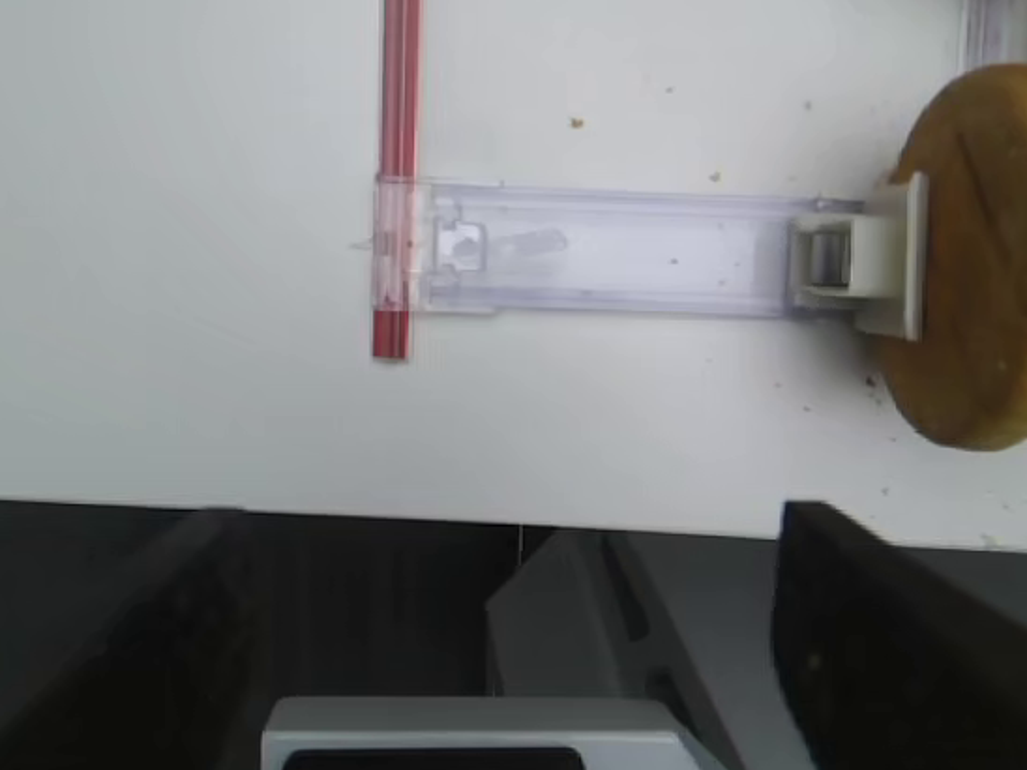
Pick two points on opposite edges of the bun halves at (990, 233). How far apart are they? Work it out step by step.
Physical span ≈ 8.5 cm
Edges: (990, 66), (990, 450)
Span in the image = 450 − 66 = 384 px
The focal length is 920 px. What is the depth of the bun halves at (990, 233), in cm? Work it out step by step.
Depth = focal length × physical span ÷ span in the image = 920 × 8.5 ÷ 384 = 20.4 cm
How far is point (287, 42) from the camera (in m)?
0.264
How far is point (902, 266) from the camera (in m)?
0.222
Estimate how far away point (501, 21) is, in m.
0.265
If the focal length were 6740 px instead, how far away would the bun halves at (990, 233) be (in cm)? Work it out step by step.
Depth = focal length × physical span ÷ span in the image = 6740 × 8.5 ÷ 384 = 149.2 cm
